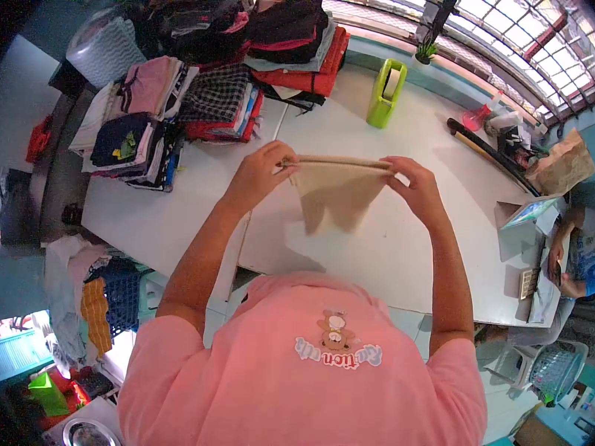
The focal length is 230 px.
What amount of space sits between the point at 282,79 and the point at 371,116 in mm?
252

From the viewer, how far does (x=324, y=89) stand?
18.81 inches

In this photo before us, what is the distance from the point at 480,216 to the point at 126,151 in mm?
941

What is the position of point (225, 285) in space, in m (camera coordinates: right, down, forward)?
(-0.195, 0.166, 0.577)

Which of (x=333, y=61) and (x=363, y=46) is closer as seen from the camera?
(x=333, y=61)

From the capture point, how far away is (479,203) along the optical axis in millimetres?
528

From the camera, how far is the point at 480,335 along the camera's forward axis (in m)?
0.804

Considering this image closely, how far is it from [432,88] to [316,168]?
54.7 cm

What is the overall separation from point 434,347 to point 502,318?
49.9 centimetres

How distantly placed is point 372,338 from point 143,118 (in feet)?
1.983

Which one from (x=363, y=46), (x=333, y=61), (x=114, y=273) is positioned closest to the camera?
(x=333, y=61)

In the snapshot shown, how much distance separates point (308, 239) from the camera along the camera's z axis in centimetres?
56.1

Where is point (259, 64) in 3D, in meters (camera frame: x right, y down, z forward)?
(-0.092, -0.371, 0.434)

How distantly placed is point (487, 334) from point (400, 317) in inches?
25.50

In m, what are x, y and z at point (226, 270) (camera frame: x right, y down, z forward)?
(-0.188, 0.124, 0.576)

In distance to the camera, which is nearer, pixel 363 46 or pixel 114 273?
pixel 363 46

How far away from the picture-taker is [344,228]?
529mm

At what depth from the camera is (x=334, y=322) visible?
10.38 inches

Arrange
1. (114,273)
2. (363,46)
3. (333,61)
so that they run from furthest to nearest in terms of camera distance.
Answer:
(114,273), (363,46), (333,61)

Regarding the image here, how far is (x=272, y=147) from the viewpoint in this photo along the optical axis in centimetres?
31.1

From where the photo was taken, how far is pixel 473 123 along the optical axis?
20.62 inches

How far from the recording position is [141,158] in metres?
0.423
